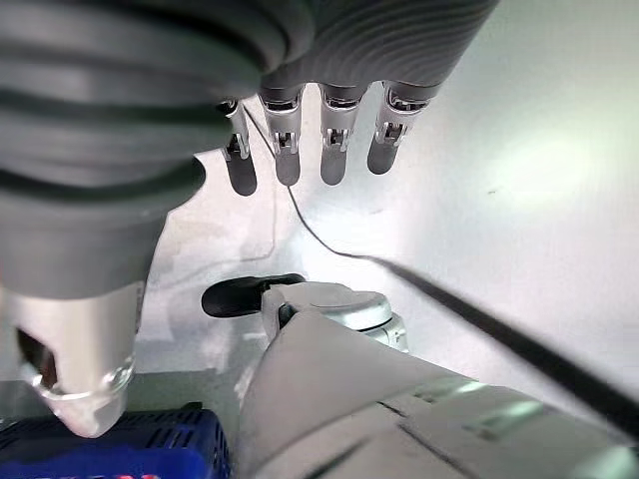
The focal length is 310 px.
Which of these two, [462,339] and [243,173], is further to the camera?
[462,339]

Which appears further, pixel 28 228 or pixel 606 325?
pixel 606 325

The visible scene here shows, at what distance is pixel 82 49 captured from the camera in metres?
0.04

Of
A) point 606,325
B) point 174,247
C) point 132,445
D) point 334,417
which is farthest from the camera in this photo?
point 606,325

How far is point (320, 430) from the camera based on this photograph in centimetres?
12.2

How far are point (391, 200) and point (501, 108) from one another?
28.0 centimetres

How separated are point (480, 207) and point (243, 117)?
2.033 ft

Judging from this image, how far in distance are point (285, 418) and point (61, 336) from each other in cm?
9.9

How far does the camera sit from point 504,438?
0.09 metres

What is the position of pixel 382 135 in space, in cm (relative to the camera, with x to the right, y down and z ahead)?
(4.0, -6.1, 16.1)

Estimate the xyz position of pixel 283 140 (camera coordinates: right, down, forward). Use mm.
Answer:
(-10, -55, 152)

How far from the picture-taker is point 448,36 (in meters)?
0.08

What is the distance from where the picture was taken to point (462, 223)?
0.62 m

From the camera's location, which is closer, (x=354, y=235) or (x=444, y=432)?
(x=444, y=432)

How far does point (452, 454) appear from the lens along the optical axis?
94 mm

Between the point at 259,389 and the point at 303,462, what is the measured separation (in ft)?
0.21

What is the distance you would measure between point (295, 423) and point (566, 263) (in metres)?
0.77

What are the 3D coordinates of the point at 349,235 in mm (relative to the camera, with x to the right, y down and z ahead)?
(88, -37, 599)

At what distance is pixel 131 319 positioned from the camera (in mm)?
80

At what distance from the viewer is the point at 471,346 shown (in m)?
0.65

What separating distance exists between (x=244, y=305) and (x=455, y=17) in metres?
0.45

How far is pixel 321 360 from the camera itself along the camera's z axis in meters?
0.17

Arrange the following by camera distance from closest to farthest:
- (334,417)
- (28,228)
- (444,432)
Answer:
(28,228), (444,432), (334,417)
